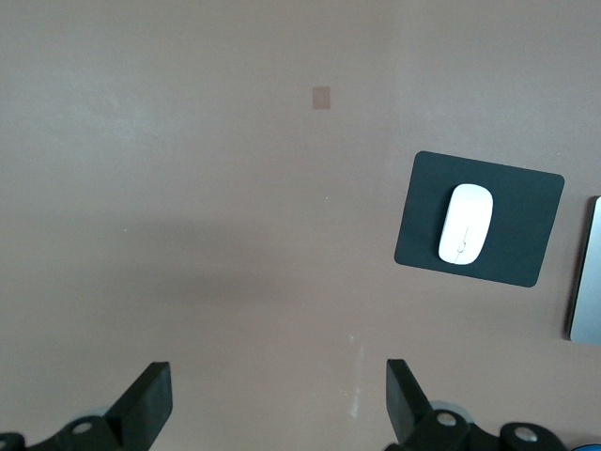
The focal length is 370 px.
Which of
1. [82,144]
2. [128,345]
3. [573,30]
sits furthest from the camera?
[128,345]

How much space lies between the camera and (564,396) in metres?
0.54

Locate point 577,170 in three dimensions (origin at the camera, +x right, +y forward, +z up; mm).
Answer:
(373, 490, 80)

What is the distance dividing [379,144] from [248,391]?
42.5cm

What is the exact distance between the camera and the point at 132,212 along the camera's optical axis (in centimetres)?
54.1

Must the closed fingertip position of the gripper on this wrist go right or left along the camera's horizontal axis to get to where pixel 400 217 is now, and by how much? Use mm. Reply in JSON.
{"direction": "right", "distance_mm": 148}

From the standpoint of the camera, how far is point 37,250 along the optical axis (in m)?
0.56

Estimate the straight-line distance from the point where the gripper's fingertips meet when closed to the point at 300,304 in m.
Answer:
0.38

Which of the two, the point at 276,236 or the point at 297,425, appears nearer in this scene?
the point at 276,236

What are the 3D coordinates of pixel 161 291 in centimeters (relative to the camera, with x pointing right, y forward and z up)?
(-21.7, 55.7, -9.5)

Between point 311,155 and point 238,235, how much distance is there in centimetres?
15.6

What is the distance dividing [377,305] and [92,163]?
0.47 metres

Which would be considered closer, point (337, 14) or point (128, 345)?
point (337, 14)

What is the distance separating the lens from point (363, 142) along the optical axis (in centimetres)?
50.4

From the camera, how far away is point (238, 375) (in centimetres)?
56.9

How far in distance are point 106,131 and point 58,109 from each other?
77mm

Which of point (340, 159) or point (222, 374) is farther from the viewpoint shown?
point (222, 374)

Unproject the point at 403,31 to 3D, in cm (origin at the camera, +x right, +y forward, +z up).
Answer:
(13.2, 47.9, 26.3)

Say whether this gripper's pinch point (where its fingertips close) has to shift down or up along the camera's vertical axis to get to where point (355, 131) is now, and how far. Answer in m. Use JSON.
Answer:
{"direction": "up", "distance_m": 0.198}

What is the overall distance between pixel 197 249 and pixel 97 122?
23.4 centimetres

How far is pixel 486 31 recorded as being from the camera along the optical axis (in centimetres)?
47.2

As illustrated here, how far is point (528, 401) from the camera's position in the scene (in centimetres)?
54.3

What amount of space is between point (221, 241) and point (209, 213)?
1.70 inches

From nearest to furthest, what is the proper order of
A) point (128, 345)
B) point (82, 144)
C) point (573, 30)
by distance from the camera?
point (573, 30), point (82, 144), point (128, 345)

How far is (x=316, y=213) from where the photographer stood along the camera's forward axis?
52.3cm

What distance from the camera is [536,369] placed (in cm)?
53.5

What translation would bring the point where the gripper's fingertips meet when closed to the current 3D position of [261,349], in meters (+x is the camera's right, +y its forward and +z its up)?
(-0.054, 0.395, -0.122)
